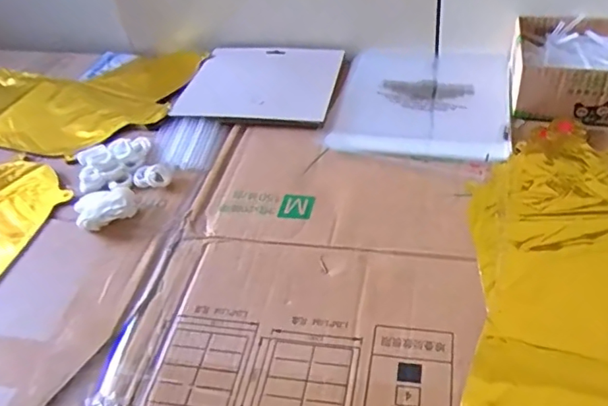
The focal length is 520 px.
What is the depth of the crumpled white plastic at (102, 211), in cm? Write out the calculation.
Edges: (76, 223), (137, 198)
Real span: about 6.8 cm
Apparent span = sqrt((137 - 76)^2 + (223 - 198)^2) = 66 px
Distance from the camera = focal length * real span / apparent span = 520 * 6.8 / 66 = 53.6 cm
